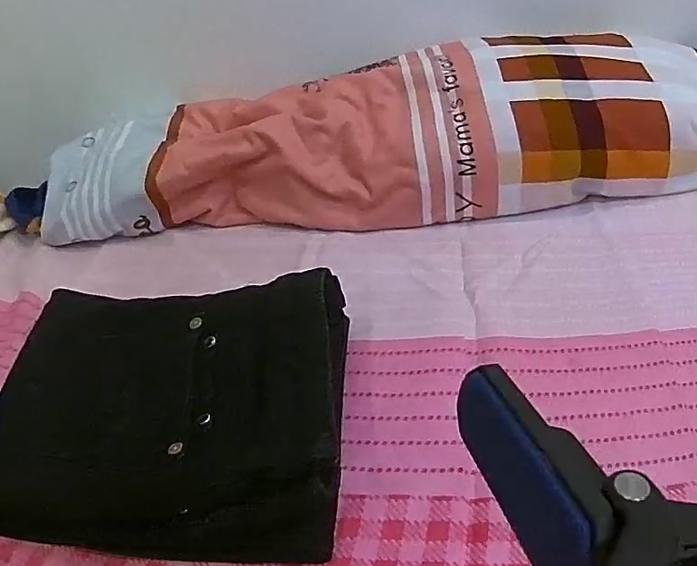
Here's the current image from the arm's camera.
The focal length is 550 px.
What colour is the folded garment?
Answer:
The folded garment is black.
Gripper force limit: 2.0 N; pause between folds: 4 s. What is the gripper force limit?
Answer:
2.0 N
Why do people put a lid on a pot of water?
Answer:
A lid keeps heat in, so the water boils sooner.
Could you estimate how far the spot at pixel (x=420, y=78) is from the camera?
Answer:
It's about 521 millimeters away.
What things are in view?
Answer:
A folded garment with metal buttons, a long patterned bolster, a pink and white sheet, a plain wall and part of a gripper are in view.
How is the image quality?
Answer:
Slightly soft and grainy
